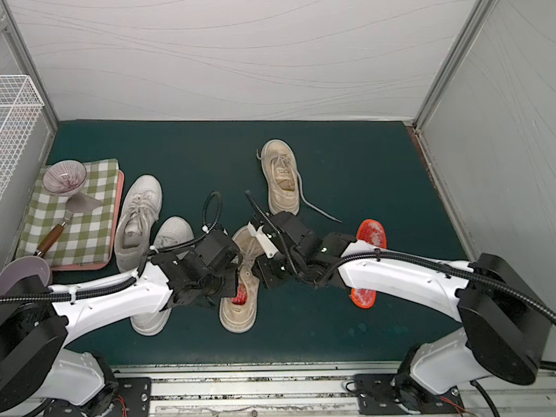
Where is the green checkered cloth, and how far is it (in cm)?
(88, 237), 97.6 cm
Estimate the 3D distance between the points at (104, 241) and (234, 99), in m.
0.55
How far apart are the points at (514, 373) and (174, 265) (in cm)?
46.1
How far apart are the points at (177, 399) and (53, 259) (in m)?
0.43
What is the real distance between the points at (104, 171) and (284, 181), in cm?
51.2
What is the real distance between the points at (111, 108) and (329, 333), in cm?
89.3
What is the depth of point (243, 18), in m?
0.99
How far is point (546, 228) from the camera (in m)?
0.79
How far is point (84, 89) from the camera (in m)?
1.17
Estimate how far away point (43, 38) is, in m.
1.02
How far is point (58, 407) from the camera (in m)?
0.74
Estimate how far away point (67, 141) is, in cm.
118.6
